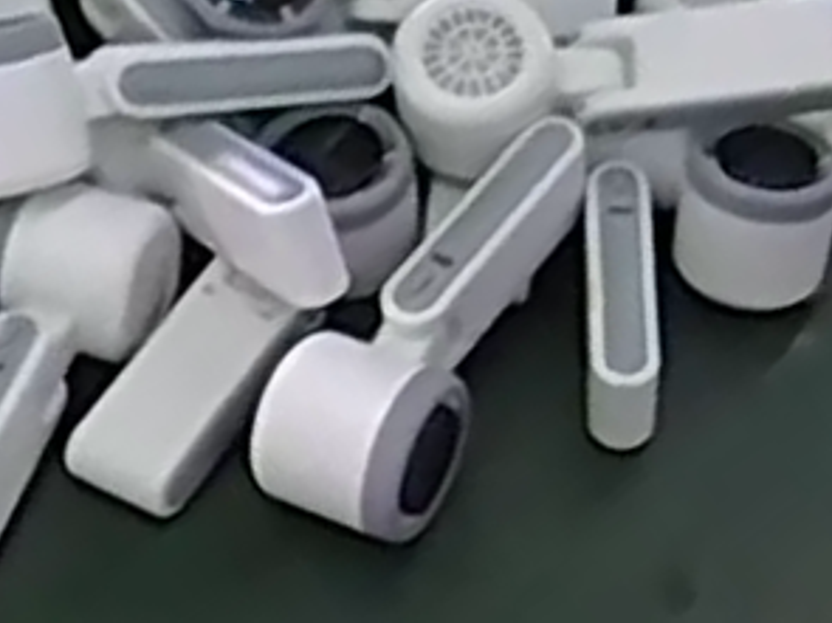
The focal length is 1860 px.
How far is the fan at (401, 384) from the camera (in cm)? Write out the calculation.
Endpoints: (549, 116), (350, 532)
True span ≈ 15.8 cm
Span in pixels = √((549 − 350)² + (532 − 116)²) = 461 px
Depth = focal length × true span ÷ span in pixels = 1860 × 15.8 ÷ 461 = 63.7 cm
